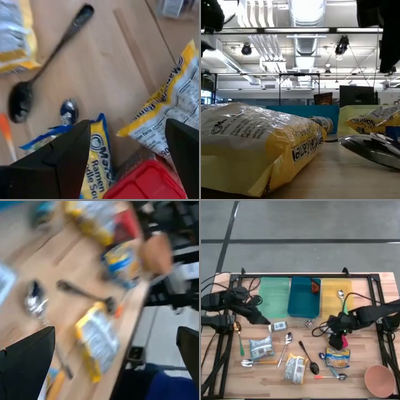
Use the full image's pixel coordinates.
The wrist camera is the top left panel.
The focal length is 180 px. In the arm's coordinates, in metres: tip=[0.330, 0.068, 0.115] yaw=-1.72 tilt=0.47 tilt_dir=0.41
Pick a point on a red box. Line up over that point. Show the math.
Red box: pixel (151, 181)
Going straight down, the gripper lands at: (145, 118)
Error right in the picture ≈ 0.009 m
Error up in the picture ≈ -0.049 m
Picture right, in the arm's axes = (cos(yaw), sin(yaw)) = (cos(-1.72), sin(-1.72)) = (-0.149, -0.989)
Picture up, in the arm's axes = (-sin(yaw), cos(yaw)) = (0.989, -0.149)
Move = error right * picture right + error up * picture up = 0.009 * (-0.149, -0.989) + (-0.049) * (0.989, -0.149) = (-0.050, -0.002) m
Target = tip + move = (0.330, 0.068) + (-0.050, -0.002) = (0.280, 0.066) m
Distance to move = sqrt((-0.050)^2 + (-0.002)^2) = 0.050 m
Lined up to begin with (within 0.02 m)? 0.050 >= 0.02, so no
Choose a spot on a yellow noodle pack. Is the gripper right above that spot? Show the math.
Yellow noodle pack: pixel (198, 105)
Going straight down, the gripper lands at: (145, 118)
Error right in the picture ≈ 0.051 m
Error up in the picture ≈ 0.015 m
Picture right, in the arm's axes = (cos(yaw), sin(yaw)) = (cos(-1.72), sin(-1.72)) = (-0.149, -0.989)
Picture up, in the arm's axes = (-sin(yaw), cos(yaw)) = (0.989, -0.149)
Move = error right * picture right + error up * picture up = 0.051 * (-0.149, -0.989) + 0.015 * (0.989, -0.149) = (0.007, -0.053) m
Target = tip + move = (0.330, 0.068) + (0.007, -0.053) = (0.337, 0.015) m
Distance to move = sqrt(0.007^2 + (-0.053)^2) = 0.053 m
Lined up (within 0.02 m)? 0.053 >= 0.02, so no
